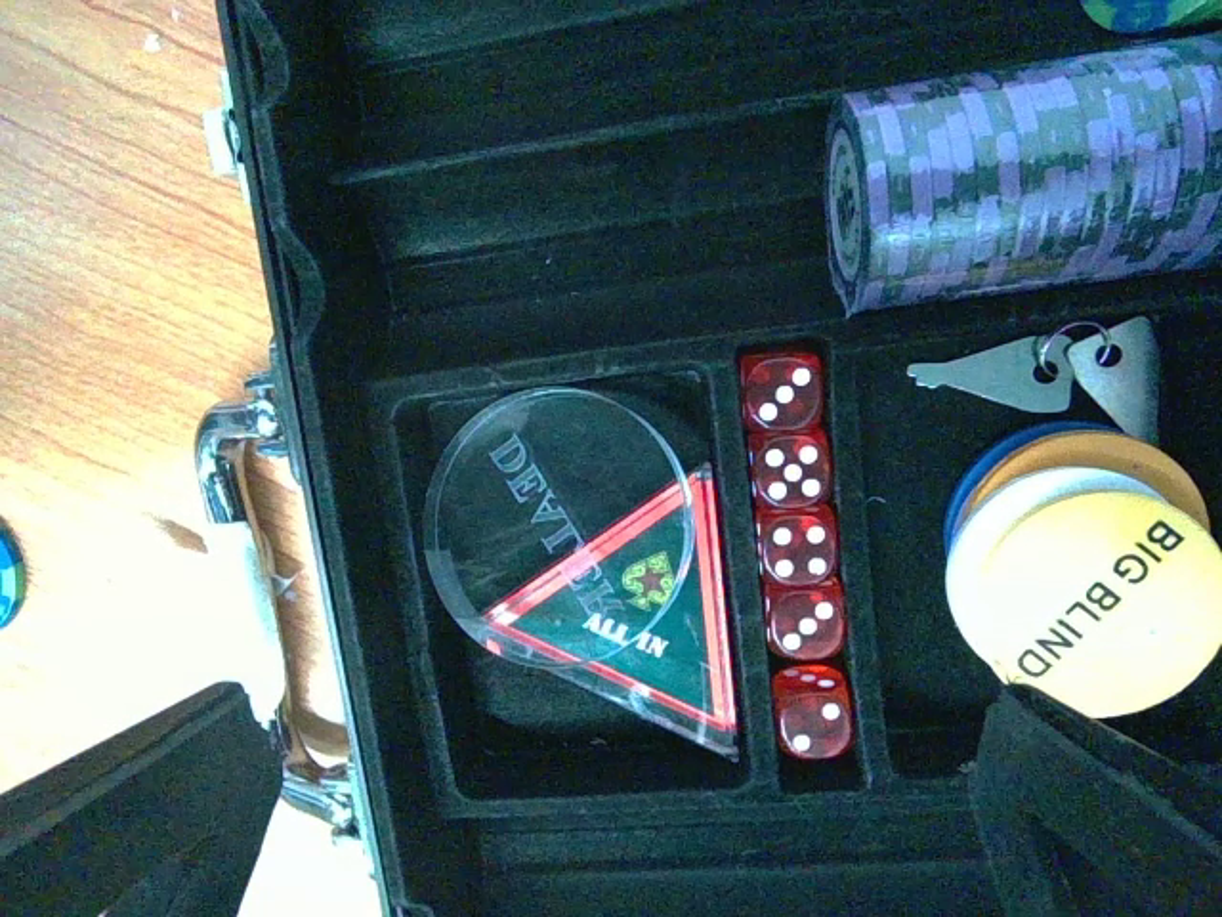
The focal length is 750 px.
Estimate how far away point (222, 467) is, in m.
0.184
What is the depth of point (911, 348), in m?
0.163
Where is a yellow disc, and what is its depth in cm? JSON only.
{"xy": [1100, 606], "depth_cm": 14.6}
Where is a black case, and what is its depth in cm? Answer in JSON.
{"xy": [510, 195], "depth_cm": 16.3}
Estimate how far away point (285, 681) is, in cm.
19.1
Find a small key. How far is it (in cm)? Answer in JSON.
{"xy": [1003, 373], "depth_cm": 16.1}
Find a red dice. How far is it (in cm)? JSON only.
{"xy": [812, 707], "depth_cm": 16.2}
